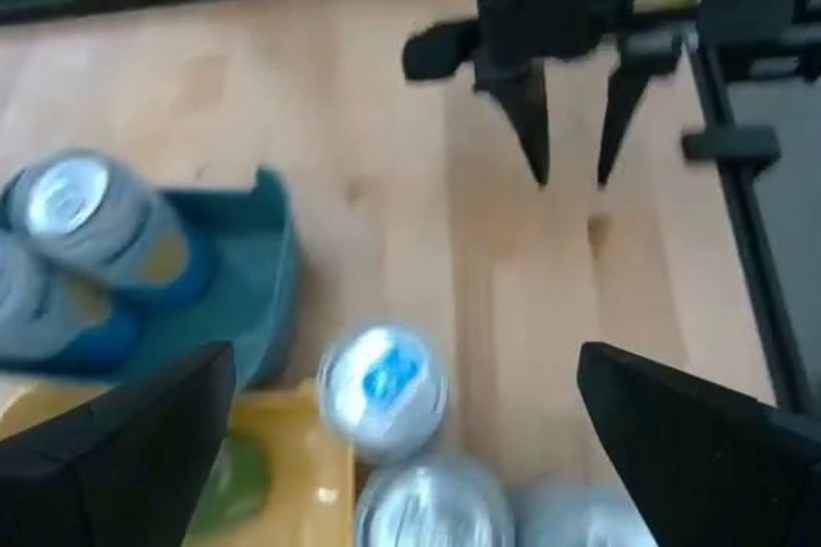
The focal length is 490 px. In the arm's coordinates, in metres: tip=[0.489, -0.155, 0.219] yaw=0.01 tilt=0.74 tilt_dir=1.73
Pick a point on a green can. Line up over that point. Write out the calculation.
Green can: at (237, 485)
Going straight down, the gripper lands at: (432, 415)
Offset right in the image ≈ -0.112 m
Offset up in the image ≈ -0.029 m
Image right, in the arm's axes = (cos(yaw), sin(yaw)) = (cos(0.01), sin(0.01)) = (1.000, 0.010)
Image up, in the arm's axes = (-sin(yaw), cos(yaw)) = (-0.010, 1.000)
Move = offset right * image right + offset up * image up = -0.112 * (1.000, 0.010) + (-0.029) * (-0.010, 1.000) = (-0.112, -0.030) m
Goal = tip + move = (0.489, -0.155) + (-0.112, -0.030) = (0.377, -0.185) m
Length of the move = sqrt((-0.112)^2 + (-0.030)^2) = 0.116 m
Lined up before moving (within 0.02 m)? 0.116 >= 0.02, so no
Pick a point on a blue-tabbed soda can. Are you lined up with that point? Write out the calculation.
Blue-tabbed soda can: at (88, 213)
Going straight down, the gripper lands at: (432, 415)
Offset right in the image ≈ -0.183 m
Offset up in the image ≈ 0.111 m
Image right, in the arm's axes = (cos(yaw), sin(yaw)) = (cos(0.01), sin(0.01)) = (1.000, 0.010)
Image up, in the arm's axes = (-sin(yaw), cos(yaw)) = (-0.010, 1.000)
Move = offset right * image right + offset up * image up = -0.183 * (1.000, 0.010) + 0.111 * (-0.010, 1.000) = (-0.184, 0.109) m
Goal = tip + move = (0.489, -0.155) + (-0.184, 0.109) = (0.305, -0.046) m
Length of the move = sqrt((-0.184)^2 + 0.109^2) = 0.214 m
Lined up (within 0.02 m)? 0.214 >= 0.02, so no
